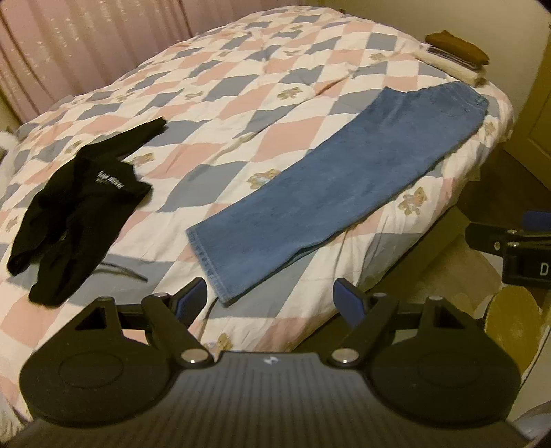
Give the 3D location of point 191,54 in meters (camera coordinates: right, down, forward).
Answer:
(-0.383, -0.797, 0.999)

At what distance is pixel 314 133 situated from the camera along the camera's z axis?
0.581 m

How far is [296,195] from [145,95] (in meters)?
0.788

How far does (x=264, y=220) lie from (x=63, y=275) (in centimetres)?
42.1

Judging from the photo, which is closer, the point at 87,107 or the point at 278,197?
the point at 278,197

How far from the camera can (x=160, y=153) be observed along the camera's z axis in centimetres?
63.4

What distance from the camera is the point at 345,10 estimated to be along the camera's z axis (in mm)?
1812

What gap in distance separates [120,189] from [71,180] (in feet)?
0.412

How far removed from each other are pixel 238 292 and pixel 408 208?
0.348 metres

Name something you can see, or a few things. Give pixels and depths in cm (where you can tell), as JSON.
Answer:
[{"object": "yellow stool", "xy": [509, 320]}, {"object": "bed", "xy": [240, 103], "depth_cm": 71.7}]

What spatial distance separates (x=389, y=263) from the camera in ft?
1.476

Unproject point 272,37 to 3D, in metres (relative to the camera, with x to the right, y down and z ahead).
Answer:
(0.001, -0.855, 0.977)

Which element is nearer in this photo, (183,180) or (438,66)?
(183,180)

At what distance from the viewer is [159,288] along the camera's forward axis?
1.406ft

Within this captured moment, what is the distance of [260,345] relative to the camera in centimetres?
37.5

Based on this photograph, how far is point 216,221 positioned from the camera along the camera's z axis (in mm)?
488

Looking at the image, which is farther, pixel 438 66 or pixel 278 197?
pixel 438 66

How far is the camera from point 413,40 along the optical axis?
0.851 meters
